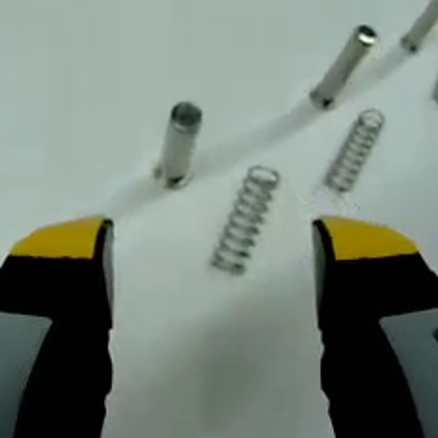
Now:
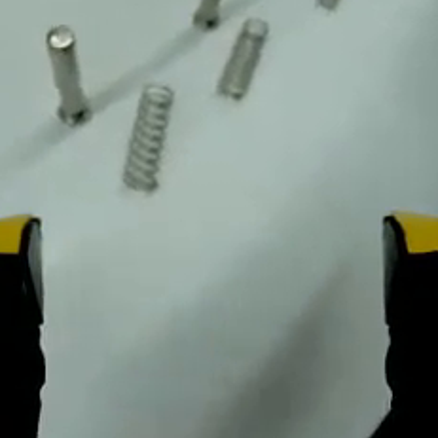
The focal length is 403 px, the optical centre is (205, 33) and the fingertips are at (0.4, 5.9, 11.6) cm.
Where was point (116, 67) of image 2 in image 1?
[221, 130]
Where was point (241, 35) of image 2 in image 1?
[356, 124]
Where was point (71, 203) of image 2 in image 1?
[155, 271]
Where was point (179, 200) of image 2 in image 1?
[264, 289]
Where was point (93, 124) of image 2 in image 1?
[189, 191]
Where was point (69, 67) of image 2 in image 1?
[185, 140]
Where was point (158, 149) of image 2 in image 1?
[253, 233]
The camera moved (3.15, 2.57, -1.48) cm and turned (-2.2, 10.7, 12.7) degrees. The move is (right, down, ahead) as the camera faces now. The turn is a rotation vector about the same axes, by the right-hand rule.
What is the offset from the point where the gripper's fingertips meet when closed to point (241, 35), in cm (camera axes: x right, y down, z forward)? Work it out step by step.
Same point in image 1: (356, 124)
Lens distortion: too large to triangulate
Depth by eye ~ 23.8 cm
Right of the camera = (x - centre x) * depth / focal length = (241 - 205) * 23.8 / 403 = 2.1 cm
Down from the camera = (y - centre y) * depth / focal length = (35 - 33) * 23.8 / 403 = 0.1 cm
Offset = (right, down, depth) - fingertips = (2.1, 0.1, 23.8) - (0.4, 5.9, 11.6) = (1.7, -5.8, 12.2) cm
Between the fingers? no
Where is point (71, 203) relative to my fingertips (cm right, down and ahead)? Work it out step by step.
Same point in image 1: (155, 271)
Lens distortion: too large to triangulate
Depth by eye ~ 16.4 cm
Right of the camera ~ -6.1 cm
Down from the camera ~ 7.7 cm
Offset = (right, down, depth) - fingertips = (-6.1, 7.7, 16.4) - (0.4, 5.9, 11.6) = (-6.5, 1.8, 4.8) cm
Between the fingers? no
